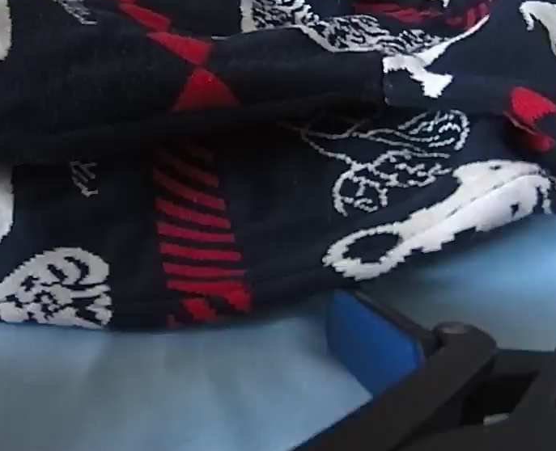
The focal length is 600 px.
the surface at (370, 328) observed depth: 10.7 cm.
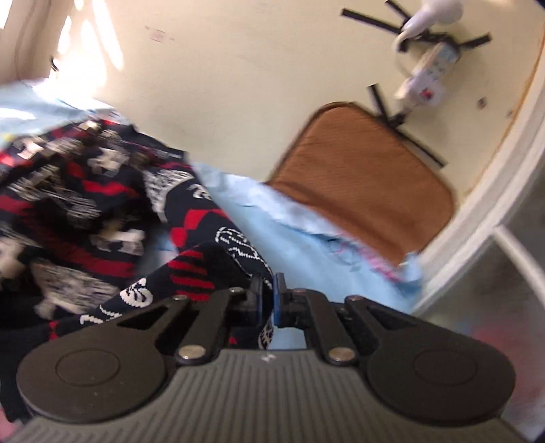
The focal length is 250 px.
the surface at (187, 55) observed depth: 36.1 cm.
